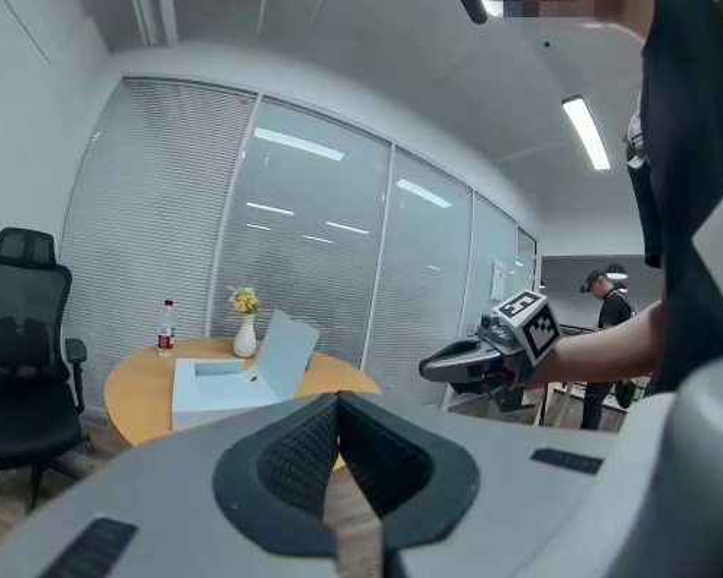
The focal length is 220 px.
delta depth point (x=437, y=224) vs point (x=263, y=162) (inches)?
About 28 inches.
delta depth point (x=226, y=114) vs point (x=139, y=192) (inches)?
About 8 inches.
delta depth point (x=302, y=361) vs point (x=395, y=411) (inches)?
About 19 inches.
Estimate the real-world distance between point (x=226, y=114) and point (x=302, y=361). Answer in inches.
Approximately 64 inches.
